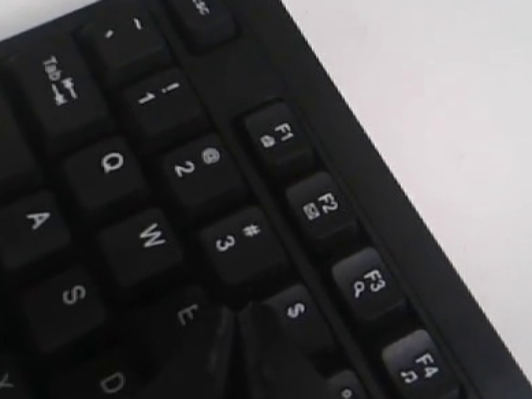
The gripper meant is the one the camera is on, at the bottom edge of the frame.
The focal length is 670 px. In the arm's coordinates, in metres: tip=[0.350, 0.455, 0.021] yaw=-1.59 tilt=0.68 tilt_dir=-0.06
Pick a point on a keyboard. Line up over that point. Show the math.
Keyboard: pixel (34, 228)
Spot straight below the gripper: (230, 394)
Error right in the image ~ -0.042 m
Error up in the image ~ 0.033 m
Image right, in the arm's axes = (cos(yaw), sin(yaw)) = (cos(-1.59), sin(-1.59)) = (-0.019, -1.000)
Image up, in the arm's axes = (-sin(yaw), cos(yaw)) = (1.000, -0.019)
Move = error right * image right + error up * image up = -0.042 * (-0.019, -1.000) + 0.033 * (1.000, -0.019) = (0.034, 0.041) m
Goal = tip + move = (0.350, 0.455) + (0.034, 0.041) = (0.384, 0.496) m
Length of the move = sqrt(0.034**2 + 0.041**2) = 0.053 m
Lined up before moving (within 0.02 m)? 0.053 >= 0.02, so no
